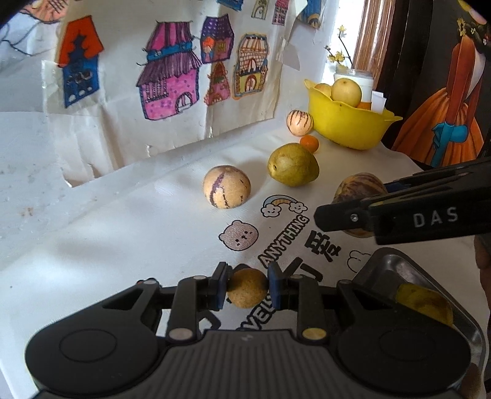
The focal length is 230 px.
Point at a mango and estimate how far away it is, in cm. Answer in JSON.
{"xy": [293, 165], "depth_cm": 26.0}
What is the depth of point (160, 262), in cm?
18.4
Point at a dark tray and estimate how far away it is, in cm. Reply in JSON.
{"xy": [428, 279], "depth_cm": 18.4}
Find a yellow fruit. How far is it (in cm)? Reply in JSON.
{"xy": [427, 302], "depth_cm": 12.6}
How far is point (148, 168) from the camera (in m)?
0.247
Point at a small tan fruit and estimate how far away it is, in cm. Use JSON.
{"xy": [247, 292], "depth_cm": 12.9}
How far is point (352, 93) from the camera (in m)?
0.316
